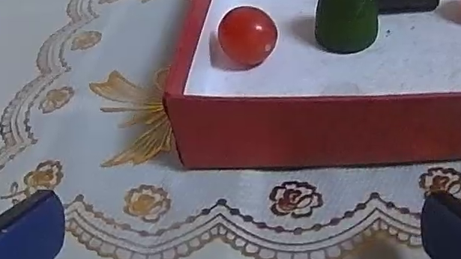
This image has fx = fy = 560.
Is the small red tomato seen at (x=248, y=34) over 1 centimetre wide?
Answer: yes
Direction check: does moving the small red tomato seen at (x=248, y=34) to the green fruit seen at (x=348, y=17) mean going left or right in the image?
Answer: right
